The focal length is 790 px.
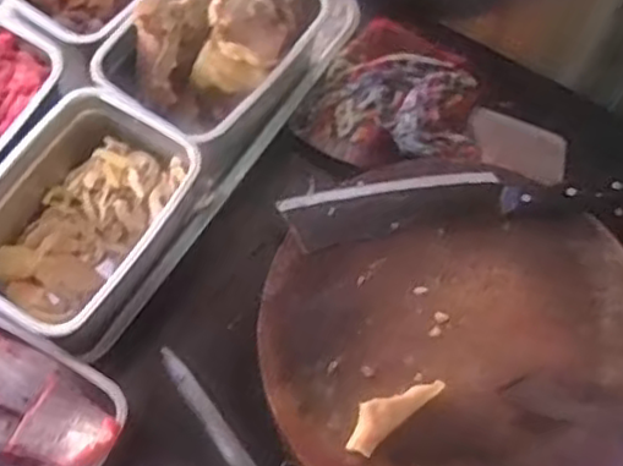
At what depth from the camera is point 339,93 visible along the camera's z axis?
0.76 meters

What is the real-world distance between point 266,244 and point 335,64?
19.5cm

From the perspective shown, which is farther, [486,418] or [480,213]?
[480,213]

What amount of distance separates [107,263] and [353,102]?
275 mm

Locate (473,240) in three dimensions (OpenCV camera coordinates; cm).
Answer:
(14.1, 0.7, 71.0)

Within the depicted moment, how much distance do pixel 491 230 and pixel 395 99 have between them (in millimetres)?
154

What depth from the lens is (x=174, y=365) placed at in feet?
2.19

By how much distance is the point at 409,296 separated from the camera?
68.8cm

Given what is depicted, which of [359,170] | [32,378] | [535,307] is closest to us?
[32,378]

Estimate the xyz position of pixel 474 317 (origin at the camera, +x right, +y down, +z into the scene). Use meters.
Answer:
(0.139, 0.073, 0.686)

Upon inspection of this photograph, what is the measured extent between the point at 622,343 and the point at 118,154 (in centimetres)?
46.1

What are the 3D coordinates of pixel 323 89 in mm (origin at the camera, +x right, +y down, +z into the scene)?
(11, -139, 780)

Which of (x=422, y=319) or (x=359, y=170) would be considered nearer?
(x=422, y=319)

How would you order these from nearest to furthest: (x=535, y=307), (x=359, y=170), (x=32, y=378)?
(x=32, y=378)
(x=535, y=307)
(x=359, y=170)

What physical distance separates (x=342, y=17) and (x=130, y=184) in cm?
29.0

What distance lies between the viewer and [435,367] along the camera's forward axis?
66.7cm

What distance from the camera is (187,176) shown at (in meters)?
0.68

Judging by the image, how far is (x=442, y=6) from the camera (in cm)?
85.3

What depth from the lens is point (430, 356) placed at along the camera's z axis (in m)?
0.67

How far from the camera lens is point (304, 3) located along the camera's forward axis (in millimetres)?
752

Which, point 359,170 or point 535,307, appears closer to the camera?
point 535,307

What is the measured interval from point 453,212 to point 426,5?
0.26 m

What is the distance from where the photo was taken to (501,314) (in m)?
0.69
